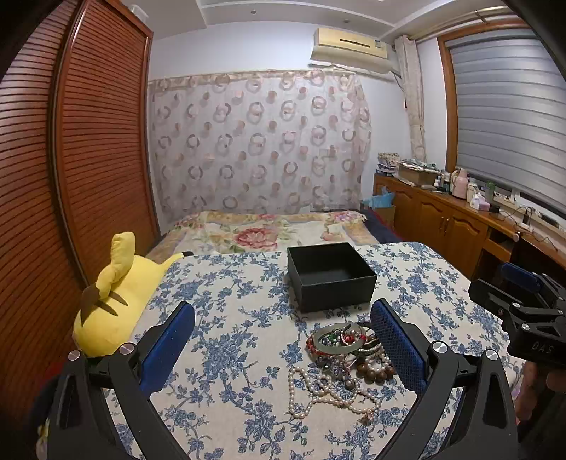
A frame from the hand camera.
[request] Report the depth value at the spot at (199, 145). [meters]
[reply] The spot at (199, 145) sits about 1.924 m away.
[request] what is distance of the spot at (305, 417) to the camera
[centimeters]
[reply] It's about 17.9 cm away.
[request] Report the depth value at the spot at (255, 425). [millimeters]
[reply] Looks like 168 mm.
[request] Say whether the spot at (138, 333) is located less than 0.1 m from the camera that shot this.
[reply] no
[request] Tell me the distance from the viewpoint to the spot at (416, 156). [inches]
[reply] Approximately 72.2 in.
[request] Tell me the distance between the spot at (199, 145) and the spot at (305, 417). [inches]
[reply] Roughly 88.9 in.
